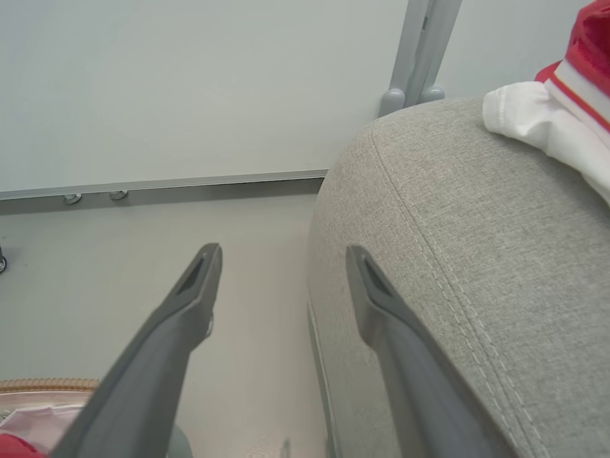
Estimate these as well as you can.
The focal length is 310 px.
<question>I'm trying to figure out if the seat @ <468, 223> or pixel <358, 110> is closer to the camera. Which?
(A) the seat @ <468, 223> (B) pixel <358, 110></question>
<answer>(A)</answer>
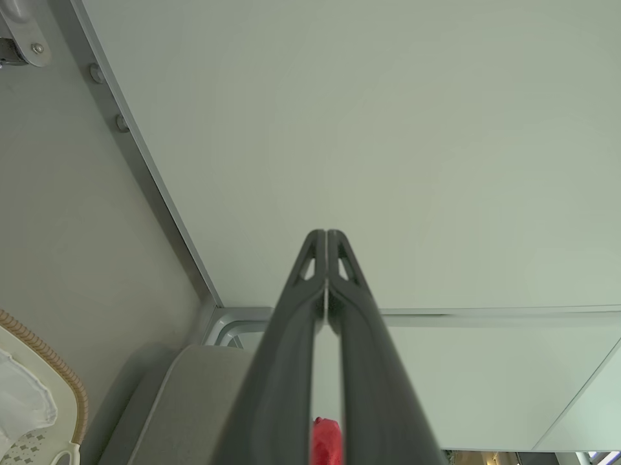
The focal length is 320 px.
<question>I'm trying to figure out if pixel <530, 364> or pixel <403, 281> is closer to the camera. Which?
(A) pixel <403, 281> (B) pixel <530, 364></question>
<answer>(A)</answer>
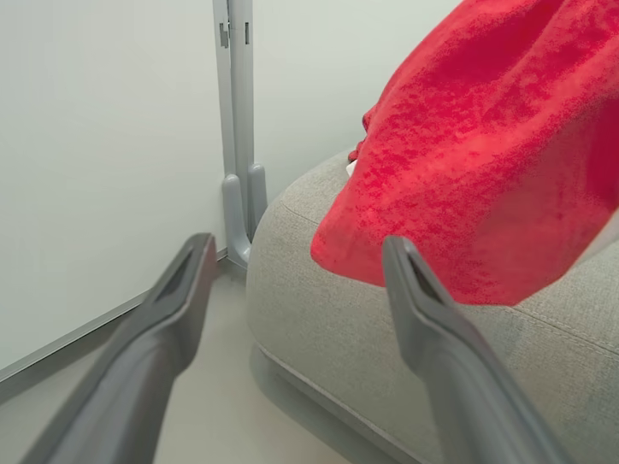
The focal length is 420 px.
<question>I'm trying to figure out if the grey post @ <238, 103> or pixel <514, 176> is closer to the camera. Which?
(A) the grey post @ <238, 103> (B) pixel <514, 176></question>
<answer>(B)</answer>
